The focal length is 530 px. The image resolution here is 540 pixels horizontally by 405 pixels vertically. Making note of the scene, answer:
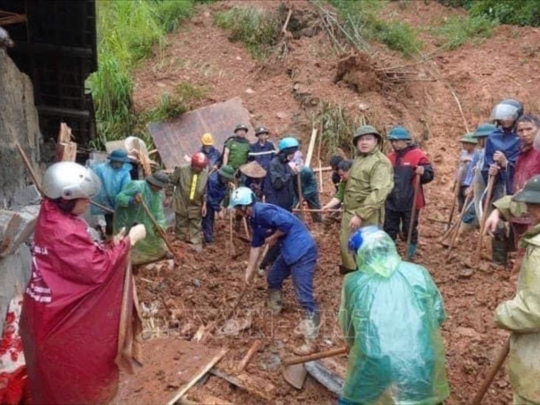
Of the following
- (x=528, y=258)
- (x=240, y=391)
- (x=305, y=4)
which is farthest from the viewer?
(x=305, y=4)

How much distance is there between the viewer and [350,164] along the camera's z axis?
7.15 meters

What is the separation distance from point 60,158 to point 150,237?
1.52 metres

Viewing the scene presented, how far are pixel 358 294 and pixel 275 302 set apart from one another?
256cm

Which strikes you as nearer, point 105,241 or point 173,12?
point 105,241

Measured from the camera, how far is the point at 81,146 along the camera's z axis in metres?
9.54

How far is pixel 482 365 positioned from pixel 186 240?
4.90m

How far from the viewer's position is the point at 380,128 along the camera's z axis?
38.3ft

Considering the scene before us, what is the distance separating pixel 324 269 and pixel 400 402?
14.0 feet

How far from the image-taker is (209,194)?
8.56 m

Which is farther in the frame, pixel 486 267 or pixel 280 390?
pixel 486 267

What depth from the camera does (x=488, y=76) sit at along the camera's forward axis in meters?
14.0

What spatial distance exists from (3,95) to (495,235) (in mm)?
5542

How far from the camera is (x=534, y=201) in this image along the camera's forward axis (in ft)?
9.97

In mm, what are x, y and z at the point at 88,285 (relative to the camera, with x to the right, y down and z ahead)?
(-1158, 528, 3376)

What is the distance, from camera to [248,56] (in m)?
14.3

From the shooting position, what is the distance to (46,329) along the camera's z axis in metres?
3.30

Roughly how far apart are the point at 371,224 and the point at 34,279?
12.7ft

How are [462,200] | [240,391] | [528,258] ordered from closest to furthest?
[528,258], [240,391], [462,200]

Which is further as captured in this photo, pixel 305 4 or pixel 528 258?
pixel 305 4

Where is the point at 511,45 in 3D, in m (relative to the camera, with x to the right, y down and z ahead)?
(6.85, -4.46, 15.16)

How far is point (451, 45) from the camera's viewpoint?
1561cm

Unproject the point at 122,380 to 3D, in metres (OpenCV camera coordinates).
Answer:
(-1.29, 1.56, 4.62)
